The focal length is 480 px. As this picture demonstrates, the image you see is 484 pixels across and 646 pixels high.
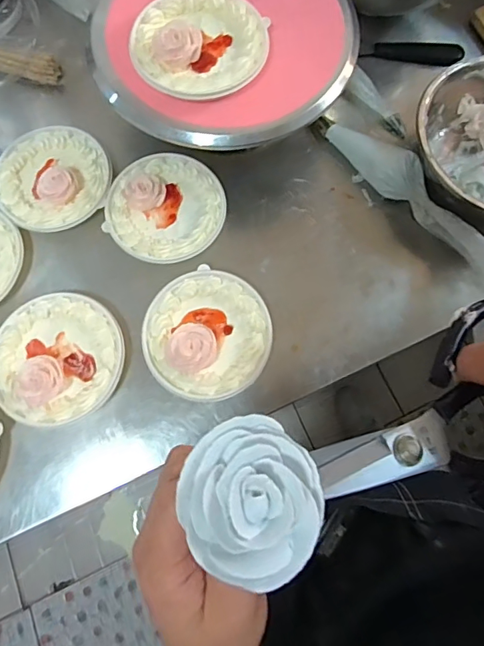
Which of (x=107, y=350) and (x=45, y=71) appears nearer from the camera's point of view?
(x=107, y=350)

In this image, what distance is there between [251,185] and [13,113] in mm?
364

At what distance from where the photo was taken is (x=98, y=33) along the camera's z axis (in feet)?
1.583

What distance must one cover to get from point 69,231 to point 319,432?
912mm

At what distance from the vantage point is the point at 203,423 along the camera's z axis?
1.749ft

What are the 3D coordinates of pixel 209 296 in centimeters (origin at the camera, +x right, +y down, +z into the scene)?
(-3.6, -3.4, 53.9)

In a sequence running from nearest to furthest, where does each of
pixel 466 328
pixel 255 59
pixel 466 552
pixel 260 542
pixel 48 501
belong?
1. pixel 260 542
2. pixel 466 328
3. pixel 466 552
4. pixel 255 59
5. pixel 48 501

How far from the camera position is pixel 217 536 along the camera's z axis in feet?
0.568

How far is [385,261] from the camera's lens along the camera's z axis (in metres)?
0.560

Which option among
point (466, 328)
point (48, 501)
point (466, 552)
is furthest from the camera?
point (48, 501)

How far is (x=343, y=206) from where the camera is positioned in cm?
58.3

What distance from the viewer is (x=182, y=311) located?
53.7cm

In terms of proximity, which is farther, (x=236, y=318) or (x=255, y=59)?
(x=236, y=318)

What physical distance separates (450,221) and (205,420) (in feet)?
1.147

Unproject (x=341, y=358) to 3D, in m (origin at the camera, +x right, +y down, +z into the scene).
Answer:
(0.110, 0.034, 0.549)

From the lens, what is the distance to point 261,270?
0.564 metres

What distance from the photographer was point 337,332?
0.547 meters

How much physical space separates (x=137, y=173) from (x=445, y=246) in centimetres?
37.4

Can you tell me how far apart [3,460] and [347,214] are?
0.461m

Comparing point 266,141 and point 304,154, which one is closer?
point 266,141

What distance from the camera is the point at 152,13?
17.85 inches

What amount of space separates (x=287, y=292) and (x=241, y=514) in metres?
0.398

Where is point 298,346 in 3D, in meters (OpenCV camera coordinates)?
(0.063, 0.021, 0.548)
